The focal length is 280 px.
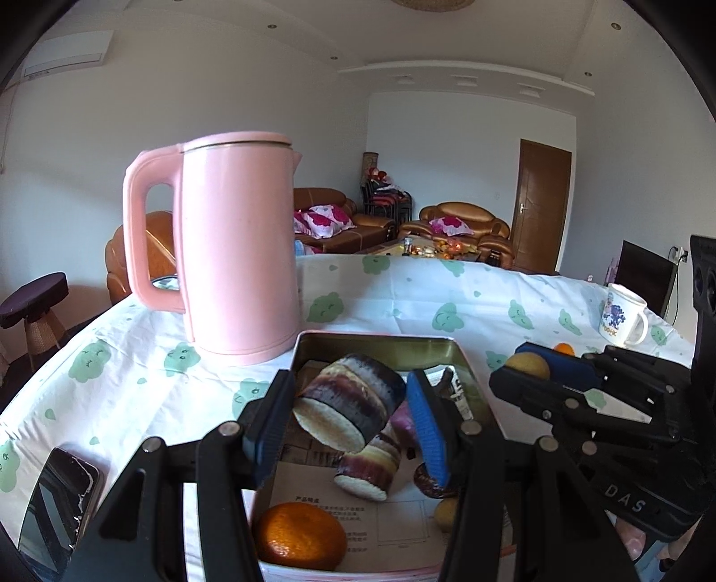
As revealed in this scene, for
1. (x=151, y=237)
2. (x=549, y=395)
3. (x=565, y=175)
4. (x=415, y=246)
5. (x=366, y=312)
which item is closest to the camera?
(x=549, y=395)

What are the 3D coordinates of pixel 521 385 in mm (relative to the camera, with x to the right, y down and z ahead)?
(82, 38, 109)

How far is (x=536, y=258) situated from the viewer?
11.639 feet

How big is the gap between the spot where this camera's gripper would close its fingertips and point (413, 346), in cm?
13.8

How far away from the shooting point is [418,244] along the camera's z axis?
225.8cm

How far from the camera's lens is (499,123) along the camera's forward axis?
307.5 centimetres

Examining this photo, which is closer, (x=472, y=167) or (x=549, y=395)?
(x=549, y=395)

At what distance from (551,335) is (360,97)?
16.011 ft

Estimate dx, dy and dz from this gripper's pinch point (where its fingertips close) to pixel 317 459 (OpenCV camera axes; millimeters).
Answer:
(-23, 74, 42)

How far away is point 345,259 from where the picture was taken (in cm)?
42.4

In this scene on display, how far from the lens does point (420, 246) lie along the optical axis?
216.3 centimetres

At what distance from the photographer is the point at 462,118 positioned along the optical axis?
332.4 centimetres

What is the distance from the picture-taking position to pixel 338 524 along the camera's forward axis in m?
0.109

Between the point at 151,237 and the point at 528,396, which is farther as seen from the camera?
the point at 151,237

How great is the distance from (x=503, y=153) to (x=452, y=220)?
1.565 metres

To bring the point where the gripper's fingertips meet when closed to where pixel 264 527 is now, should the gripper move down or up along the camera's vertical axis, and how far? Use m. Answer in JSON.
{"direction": "down", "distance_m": 0.068}

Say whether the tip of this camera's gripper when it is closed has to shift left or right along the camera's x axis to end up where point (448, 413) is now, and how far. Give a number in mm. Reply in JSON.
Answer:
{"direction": "right", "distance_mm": 34}

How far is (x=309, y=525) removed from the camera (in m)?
0.100

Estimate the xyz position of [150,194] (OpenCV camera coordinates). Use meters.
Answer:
(-1.631, -0.914, 1.656)

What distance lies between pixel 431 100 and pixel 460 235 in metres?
2.490

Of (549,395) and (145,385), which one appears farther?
(145,385)

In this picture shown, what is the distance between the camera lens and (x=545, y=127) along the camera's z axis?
2.714m

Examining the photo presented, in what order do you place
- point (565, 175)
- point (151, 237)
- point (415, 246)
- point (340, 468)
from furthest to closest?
point (565, 175), point (415, 246), point (151, 237), point (340, 468)

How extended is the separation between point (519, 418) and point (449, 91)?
490.2cm

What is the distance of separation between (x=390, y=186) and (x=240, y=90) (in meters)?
2.665

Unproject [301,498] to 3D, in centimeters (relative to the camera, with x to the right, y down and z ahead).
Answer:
(-3.1, 12.4, 14.3)

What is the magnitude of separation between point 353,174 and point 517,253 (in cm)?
294.7
